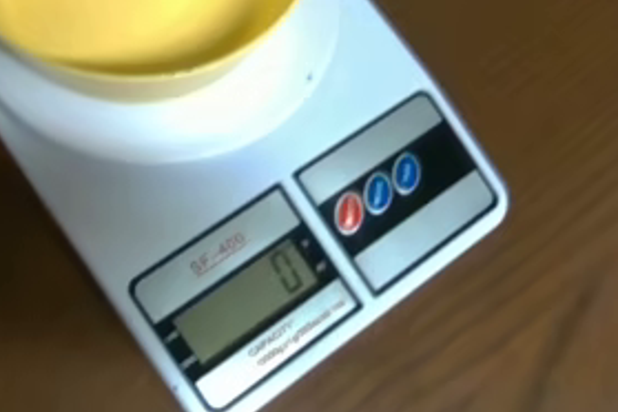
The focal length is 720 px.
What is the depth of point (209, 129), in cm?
25.4
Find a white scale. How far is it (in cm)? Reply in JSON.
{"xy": [264, 200], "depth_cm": 26.3}
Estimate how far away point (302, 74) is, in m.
0.265
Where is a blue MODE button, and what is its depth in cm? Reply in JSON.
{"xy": [408, 167], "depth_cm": 27.9}
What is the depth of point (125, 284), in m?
0.247
